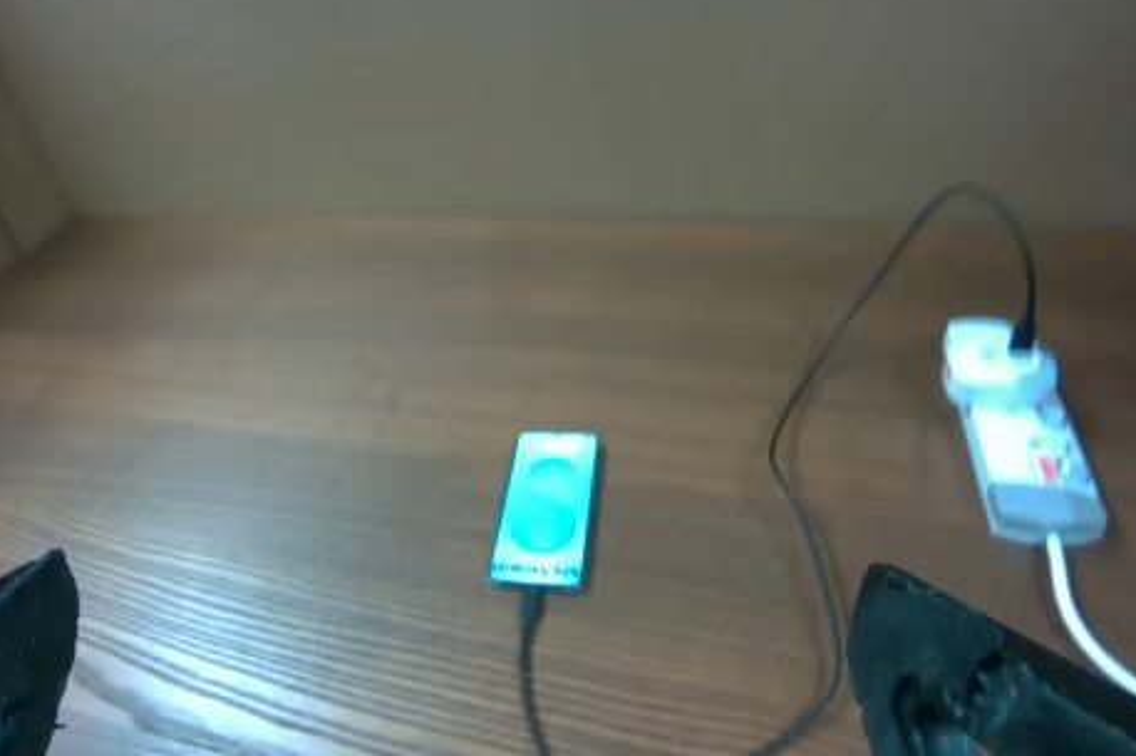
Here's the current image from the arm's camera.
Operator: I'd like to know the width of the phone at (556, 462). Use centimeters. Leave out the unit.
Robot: 7.1
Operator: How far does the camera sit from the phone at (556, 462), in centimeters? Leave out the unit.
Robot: 65.2
